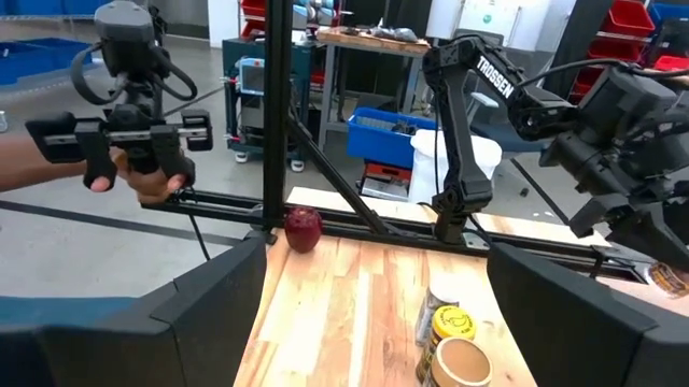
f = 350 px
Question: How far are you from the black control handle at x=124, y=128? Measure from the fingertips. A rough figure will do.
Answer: 0.36 m

